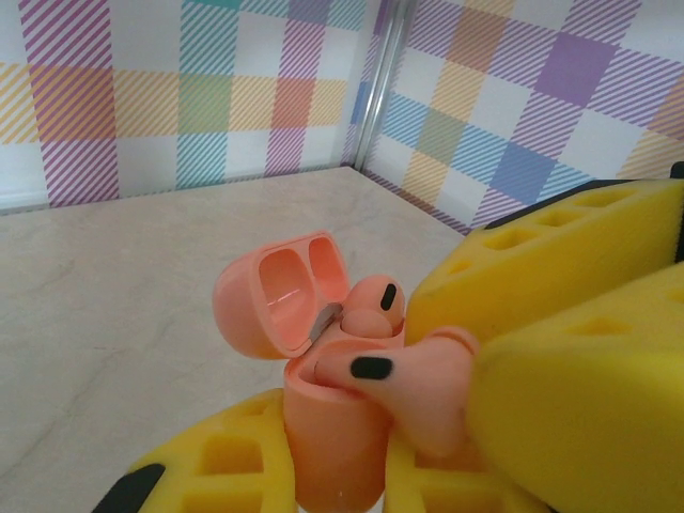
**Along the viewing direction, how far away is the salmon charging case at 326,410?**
approx. 7.1 centimetres

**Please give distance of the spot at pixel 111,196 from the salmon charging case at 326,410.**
approx. 62.0 centimetres

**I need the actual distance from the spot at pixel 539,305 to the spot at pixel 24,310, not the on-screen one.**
approx. 44.9 centimetres

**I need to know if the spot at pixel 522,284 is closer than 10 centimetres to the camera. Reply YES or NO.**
YES

